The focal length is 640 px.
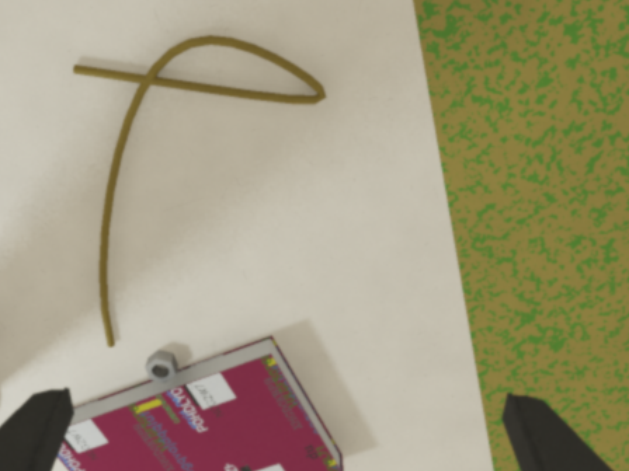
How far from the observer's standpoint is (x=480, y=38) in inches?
13.93

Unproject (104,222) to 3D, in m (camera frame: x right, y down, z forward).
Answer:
(-0.132, -0.009, 0.400)

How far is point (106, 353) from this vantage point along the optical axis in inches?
18.06

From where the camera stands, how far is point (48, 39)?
346 millimetres

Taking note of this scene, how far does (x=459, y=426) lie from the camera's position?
0.50 meters

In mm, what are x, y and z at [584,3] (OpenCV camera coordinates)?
(146, -126, 346)

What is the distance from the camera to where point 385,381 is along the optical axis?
47.7cm

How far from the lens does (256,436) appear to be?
474 millimetres

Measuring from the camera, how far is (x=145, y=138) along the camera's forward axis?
378mm

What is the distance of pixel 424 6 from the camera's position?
34.4 centimetres

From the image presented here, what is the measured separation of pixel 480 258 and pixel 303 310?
0.12 metres
